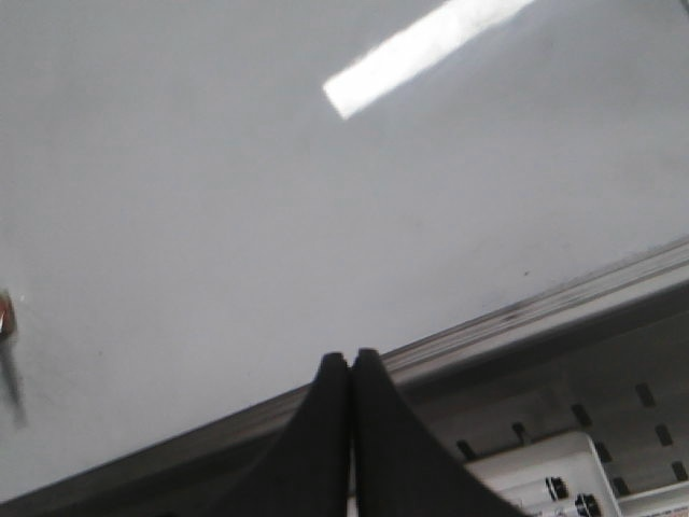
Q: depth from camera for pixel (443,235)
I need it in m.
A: About 0.272m from the camera.
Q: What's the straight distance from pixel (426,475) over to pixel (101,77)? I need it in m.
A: Approximately 0.390m.
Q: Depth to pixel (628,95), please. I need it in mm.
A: Somewhere near 243mm.
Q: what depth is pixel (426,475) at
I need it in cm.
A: The camera is 6.8cm from pixel (426,475).
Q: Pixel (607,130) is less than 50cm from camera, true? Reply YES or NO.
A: YES
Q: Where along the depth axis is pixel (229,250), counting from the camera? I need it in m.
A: It's 0.322m away.
